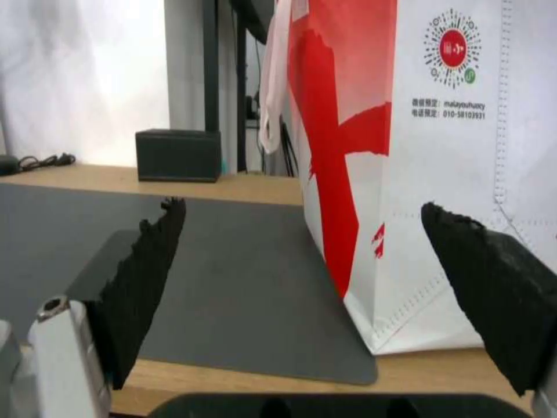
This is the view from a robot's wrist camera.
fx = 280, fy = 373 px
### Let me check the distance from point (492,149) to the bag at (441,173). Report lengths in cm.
About 4.3 cm apart.

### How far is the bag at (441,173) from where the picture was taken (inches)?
That's 8.6 in.

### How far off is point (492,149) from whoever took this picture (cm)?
It's roughly 22.0 cm from the lens.

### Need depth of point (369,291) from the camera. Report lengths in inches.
The camera is 9.2 in from point (369,291).

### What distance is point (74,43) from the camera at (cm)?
82.1 cm.

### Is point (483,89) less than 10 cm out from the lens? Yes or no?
no

